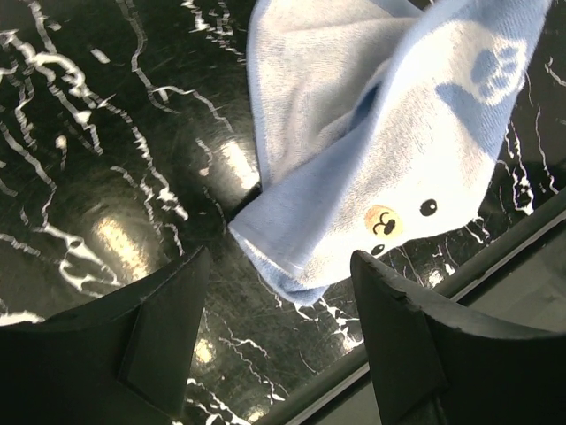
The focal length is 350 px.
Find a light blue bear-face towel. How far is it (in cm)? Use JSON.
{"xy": [384, 99], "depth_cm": 22.4}
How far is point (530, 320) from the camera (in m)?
0.35
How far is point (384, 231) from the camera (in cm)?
25.4
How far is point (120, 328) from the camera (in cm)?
7.1
